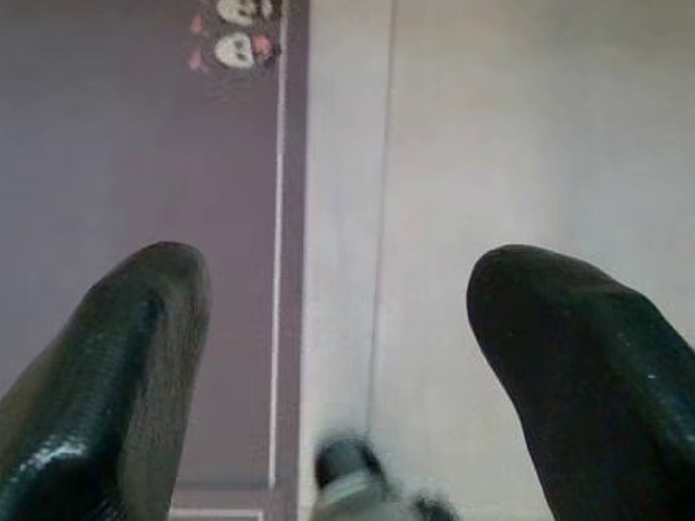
Question: So which is further, the surface at (153, 272) or the surface at (302, 310)?
(1) the surface at (153, 272) (2) the surface at (302, 310)
Answer: 2

Question: The surface at (428, 139) and the surface at (613, 412): which is further from the camera?
(1) the surface at (428, 139) (2) the surface at (613, 412)
Answer: 1

Question: does the surface at (146, 268) exceed 7.1 inches in distance from the camera
(1) Yes (2) No
Answer: 2

Question: How far is the surface at (378, 388) from me, looking through this camera?
(1) 12.9 inches (2) 6.5 inches (3) 25.8 inches
Answer: 3

Question: What's the depth to the surface at (280, 428)?
(1) 69.0 inches (2) 15.4 inches (3) 25.4 inches (4) 41.9 inches
Answer: 3

Question: What's the spatial distance between the surface at (153, 272) and the surface at (302, 310)?
(1) 11.4 inches (2) 5.7 inches (3) 45.0 inches (4) 22.6 inches
Answer: 4

Question: How far is it from the surface at (146, 268) over to the surface at (378, 388)?
(1) 7.8 inches (2) 13.5 inches (3) 23.3 inches
Answer: 3

